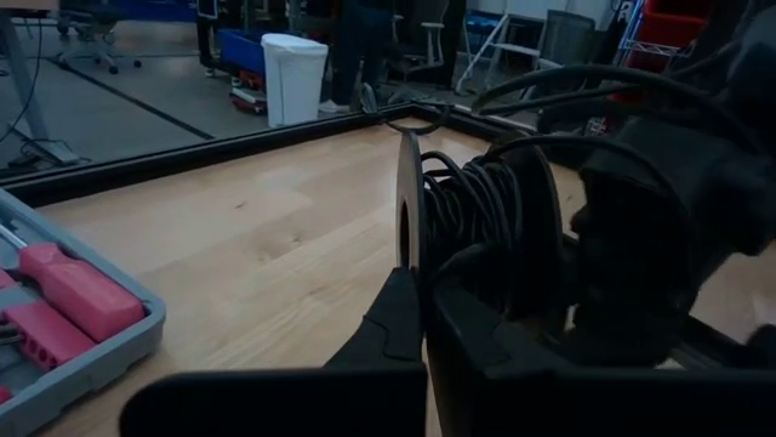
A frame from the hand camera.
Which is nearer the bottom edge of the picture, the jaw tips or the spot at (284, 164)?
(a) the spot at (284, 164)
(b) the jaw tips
(b)
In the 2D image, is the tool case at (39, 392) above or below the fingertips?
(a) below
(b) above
(a)
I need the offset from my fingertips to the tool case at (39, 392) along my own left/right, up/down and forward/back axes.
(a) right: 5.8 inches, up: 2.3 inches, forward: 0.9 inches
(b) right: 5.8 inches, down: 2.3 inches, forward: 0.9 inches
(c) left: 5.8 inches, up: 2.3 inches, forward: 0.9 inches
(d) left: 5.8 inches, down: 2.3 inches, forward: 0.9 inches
(d)
